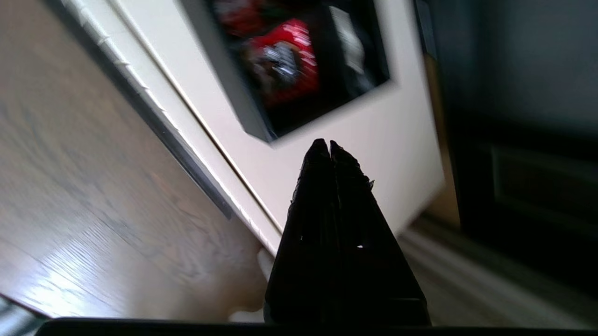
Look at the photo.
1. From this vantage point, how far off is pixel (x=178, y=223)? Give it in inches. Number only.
29.3
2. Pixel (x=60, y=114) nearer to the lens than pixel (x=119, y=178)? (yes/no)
yes
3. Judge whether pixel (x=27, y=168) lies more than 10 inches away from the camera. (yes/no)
yes
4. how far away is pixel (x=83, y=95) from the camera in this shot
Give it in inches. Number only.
22.5
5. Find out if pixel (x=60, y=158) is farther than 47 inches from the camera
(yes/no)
no
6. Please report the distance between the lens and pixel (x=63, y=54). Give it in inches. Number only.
21.2
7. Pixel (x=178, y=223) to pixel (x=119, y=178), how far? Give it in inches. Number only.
6.9
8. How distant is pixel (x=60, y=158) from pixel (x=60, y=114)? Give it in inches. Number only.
3.4
